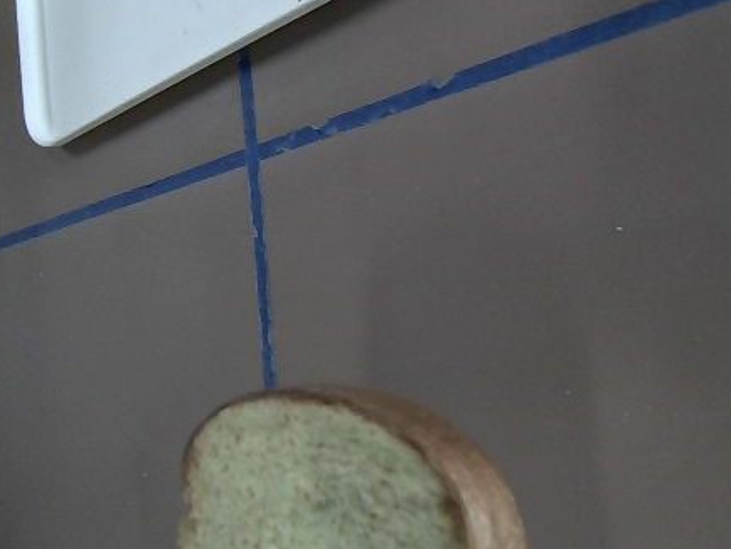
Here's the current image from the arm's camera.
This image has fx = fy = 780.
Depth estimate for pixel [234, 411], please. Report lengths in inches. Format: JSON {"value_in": 7.1}
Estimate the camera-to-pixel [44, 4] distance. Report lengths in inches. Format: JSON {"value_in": 23.9}
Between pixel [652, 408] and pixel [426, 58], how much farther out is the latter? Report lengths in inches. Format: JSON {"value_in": 3.1}
